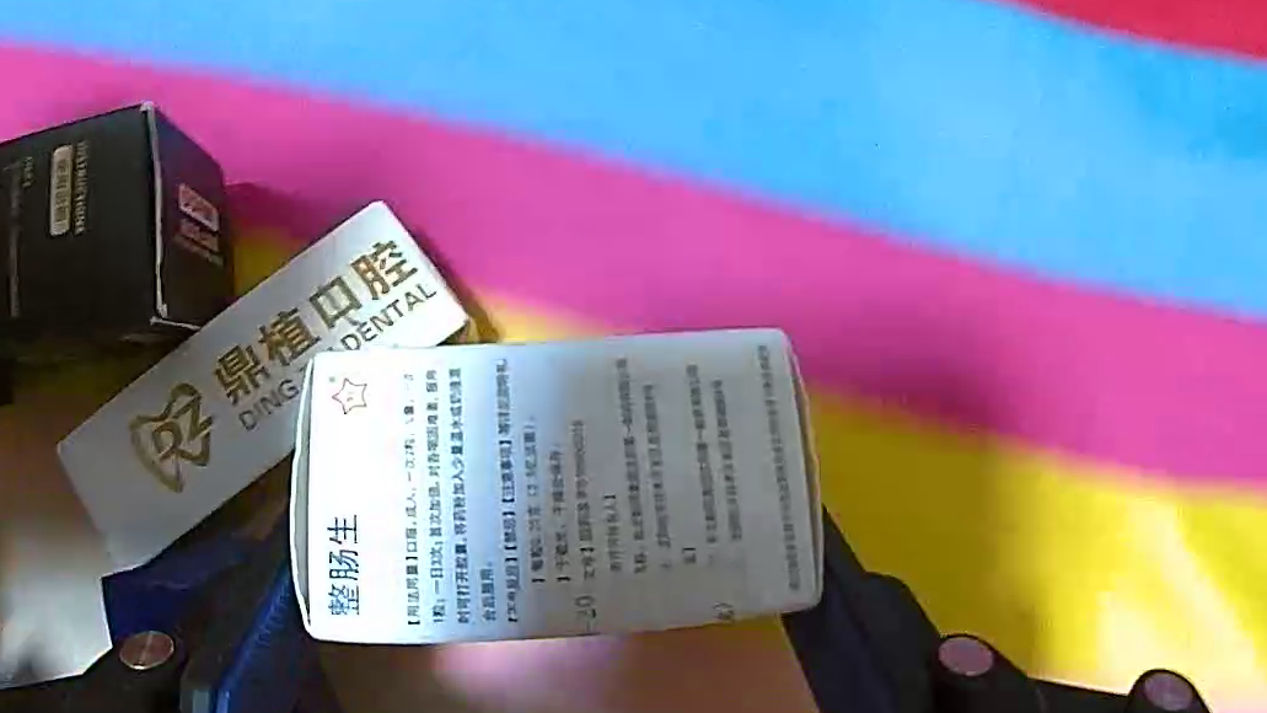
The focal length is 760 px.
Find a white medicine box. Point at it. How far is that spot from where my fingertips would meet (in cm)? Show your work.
Where the fingertips would meet: at (563, 501), depth ~ 12.9 cm
White medicine box: at (554, 484), depth ~ 9.5 cm
Ahead = object depth - fingertip depth = 9.5 - 12.9 = -3.4 cm
Right of the fingertips ~ -0.1 cm
Down from the fingertips ~ -1.2 cm
Straight-line distance = sqrt(ahead**2 + right**2 + down**2) = sqrt((-3.4)**2 + (-0.1)**2 + (-1.2)**2) = 3.6 cm
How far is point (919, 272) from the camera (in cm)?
12.0
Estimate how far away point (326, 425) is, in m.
0.098
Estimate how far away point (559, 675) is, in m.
0.098
